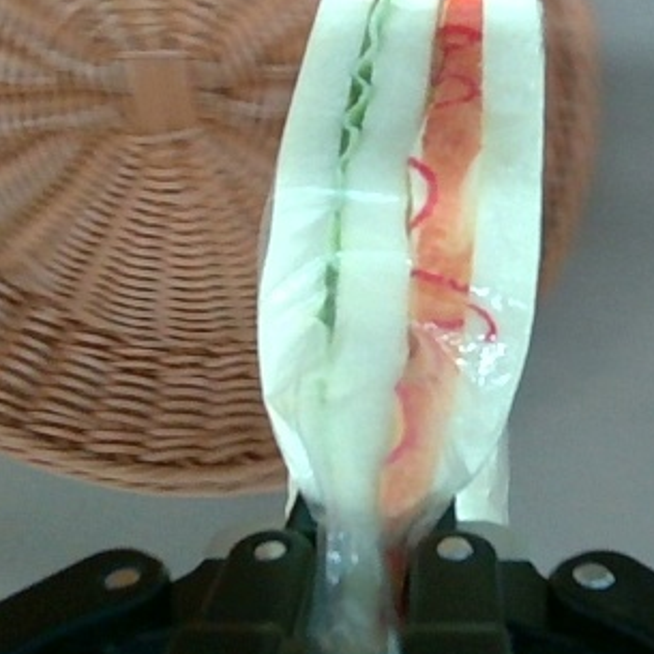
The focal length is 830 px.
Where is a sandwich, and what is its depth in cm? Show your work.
Position in the image: (402, 239)
Edges: (257, 315), (528, 346)
Size in pixels = √((528 - 257)² + (346 - 315)²) = 273 px
Real size ≈ 4.2 cm
Depth = focal length × real size / size in pixels = 830 × 4.2 / 273 = 12.8 cm
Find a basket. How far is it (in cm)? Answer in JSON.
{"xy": [80, 78], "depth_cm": 30.1}
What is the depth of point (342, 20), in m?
0.153
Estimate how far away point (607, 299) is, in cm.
34.2
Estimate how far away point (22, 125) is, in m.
0.307
